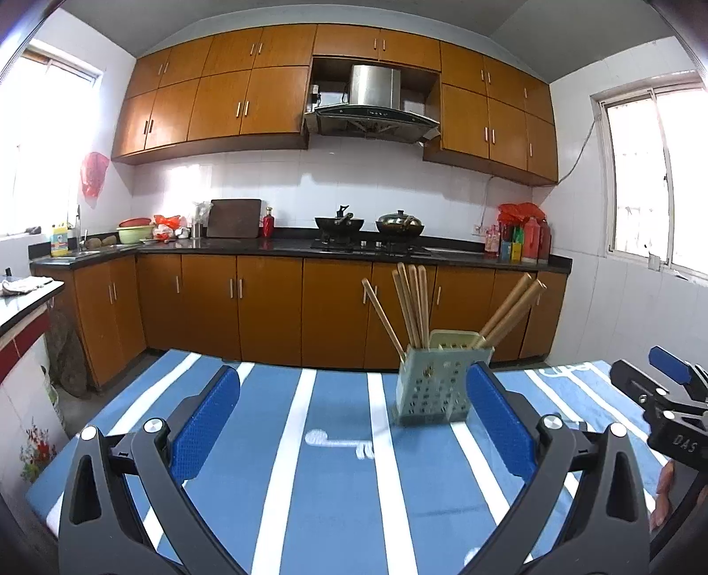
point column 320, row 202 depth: 192 cm
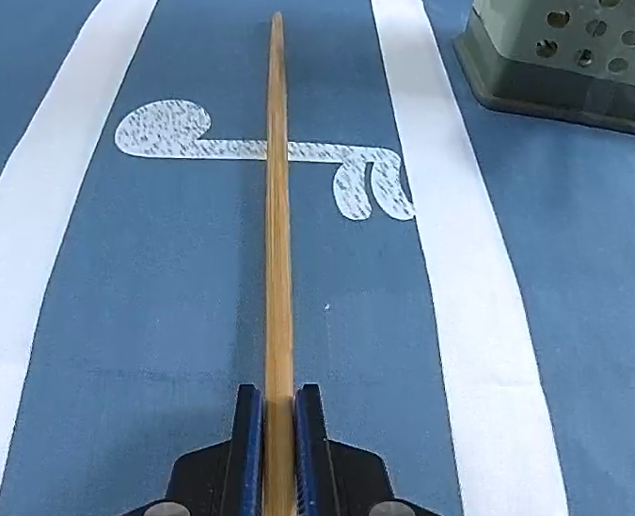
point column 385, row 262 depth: 16 cm
